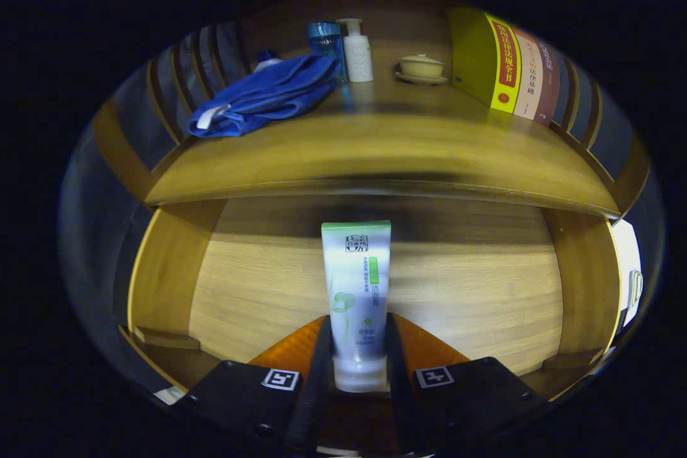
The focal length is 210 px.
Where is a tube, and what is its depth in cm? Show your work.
Location: (357, 299)
Opposite edges: (330, 308), (387, 306)
Size in pixels = √((387 − 330)² + (308 − 306)²) = 57 px
Real size ≈ 3.3 cm
Distance from the camera = focal length × real size ÷ size in pixels = 210 × 3.3 ÷ 57 = 12.2 cm
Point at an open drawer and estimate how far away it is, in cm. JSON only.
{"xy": [251, 293], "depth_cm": 22.3}
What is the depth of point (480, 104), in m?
0.190
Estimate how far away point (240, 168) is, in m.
0.141
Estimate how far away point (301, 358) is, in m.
0.082
